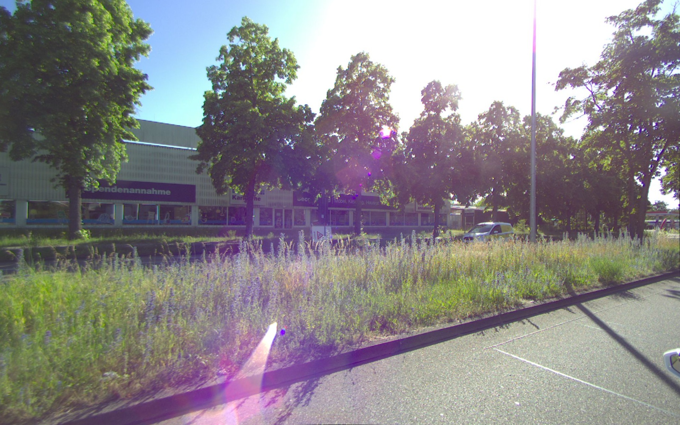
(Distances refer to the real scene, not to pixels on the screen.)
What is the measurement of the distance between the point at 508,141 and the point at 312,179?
22.0 meters

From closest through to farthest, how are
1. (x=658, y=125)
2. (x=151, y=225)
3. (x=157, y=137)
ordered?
(x=658, y=125), (x=151, y=225), (x=157, y=137)

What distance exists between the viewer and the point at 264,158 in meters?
21.6

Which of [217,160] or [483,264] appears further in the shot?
[217,160]

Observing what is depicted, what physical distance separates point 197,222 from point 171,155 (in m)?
5.97

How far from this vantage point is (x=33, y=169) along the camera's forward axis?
24699 millimetres

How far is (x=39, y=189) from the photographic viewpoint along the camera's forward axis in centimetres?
2487

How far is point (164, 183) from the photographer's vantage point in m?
29.4

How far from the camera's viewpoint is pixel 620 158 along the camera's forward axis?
16.3 meters

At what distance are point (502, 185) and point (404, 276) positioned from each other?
41745 mm

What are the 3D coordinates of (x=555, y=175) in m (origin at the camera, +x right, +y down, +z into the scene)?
(27.44, -4.92, 45.04)

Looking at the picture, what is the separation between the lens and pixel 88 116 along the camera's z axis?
20.3 meters

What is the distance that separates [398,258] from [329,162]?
2067cm

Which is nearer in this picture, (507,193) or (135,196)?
(135,196)

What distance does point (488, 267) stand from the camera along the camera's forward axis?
751 cm

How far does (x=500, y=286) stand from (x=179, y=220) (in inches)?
1164

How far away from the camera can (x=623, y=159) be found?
53.7ft

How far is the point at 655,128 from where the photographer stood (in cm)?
1437

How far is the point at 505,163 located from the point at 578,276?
3546 centimetres

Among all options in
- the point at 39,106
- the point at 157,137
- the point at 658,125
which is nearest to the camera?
the point at 658,125

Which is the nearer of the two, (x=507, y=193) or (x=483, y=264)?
(x=483, y=264)

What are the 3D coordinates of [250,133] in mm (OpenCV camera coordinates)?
(-5916, -5039, 22511)

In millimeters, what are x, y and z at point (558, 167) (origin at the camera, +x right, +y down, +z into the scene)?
(27941, -5900, 45086)
